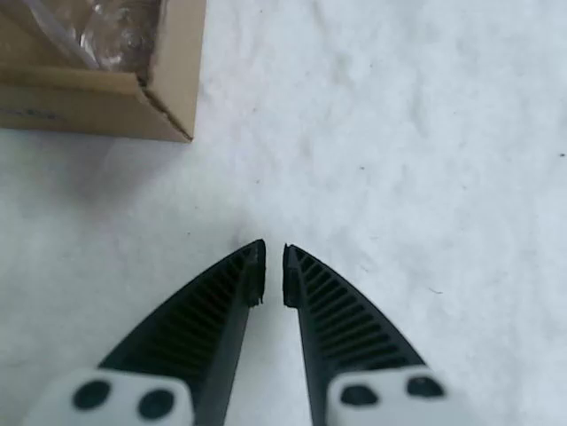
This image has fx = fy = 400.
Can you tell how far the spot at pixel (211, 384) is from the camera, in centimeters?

It's 8.8 centimeters away.

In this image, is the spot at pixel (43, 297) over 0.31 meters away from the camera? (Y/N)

N

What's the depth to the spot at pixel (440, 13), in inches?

7.2 inches from the camera.

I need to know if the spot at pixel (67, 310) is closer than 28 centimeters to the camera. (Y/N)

Y

